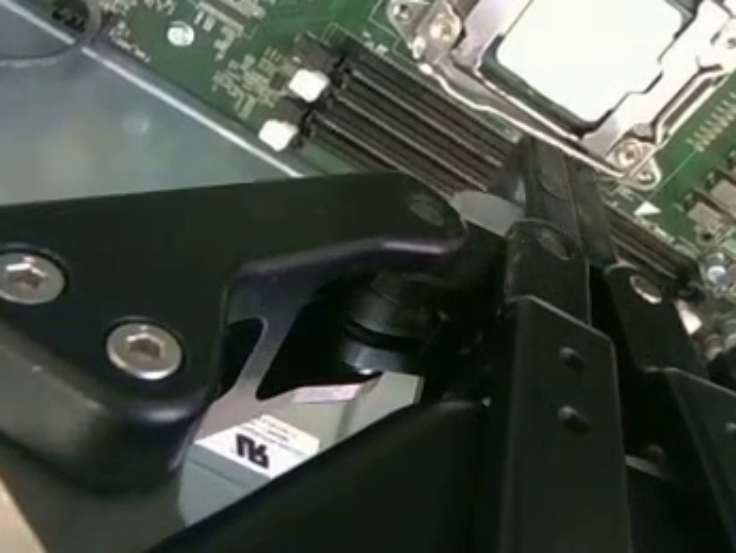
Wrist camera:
**Can you estimate how far the cpu at (596, 32) is from the surface at (569, 130)? (Unit: cm)**
3.5 centimeters

**The surface at (113, 449) or the cpu at (596, 32), which one's closer?**
The surface at (113, 449)

**I'm wondering how far the surface at (632, 311) is from the surface at (509, 288). (Unit: cm)**
2.1 centimeters

**What's the straight distance from the surface at (113, 449) over to the surface at (141, 86)? (Unit: cm)**
22.2 centimeters

**Can you measure the surface at (24, 386) to the surface at (583, 188)? (Unit: cm)**
10.5 centimeters

**So how far away from us is the surface at (509, 288) in this picture? (Unit: cm)**
10.6 centimeters

**Is the surface at (583, 188) more remote from the camera than the surface at (632, 311)?**
Yes

